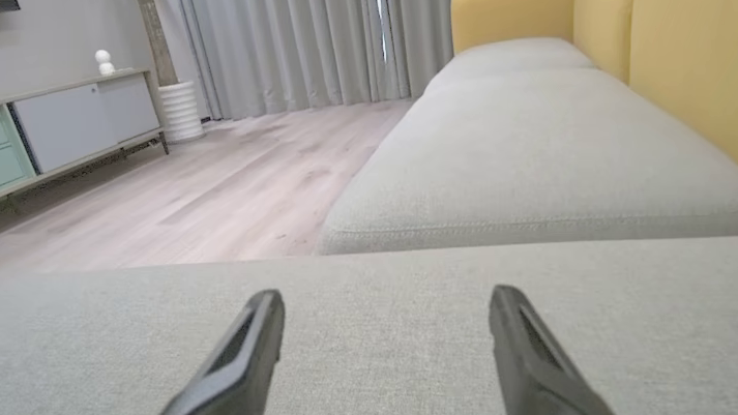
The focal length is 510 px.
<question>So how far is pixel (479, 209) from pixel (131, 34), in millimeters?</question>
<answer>3381 mm</answer>
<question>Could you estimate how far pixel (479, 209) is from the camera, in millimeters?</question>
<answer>619 mm</answer>
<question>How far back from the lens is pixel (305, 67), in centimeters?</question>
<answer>381.4 cm</answer>
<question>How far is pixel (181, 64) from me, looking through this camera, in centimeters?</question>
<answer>385.5 cm</answer>
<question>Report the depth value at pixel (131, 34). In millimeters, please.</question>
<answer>3373 mm</answer>
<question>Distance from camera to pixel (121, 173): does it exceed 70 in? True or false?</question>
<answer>True</answer>
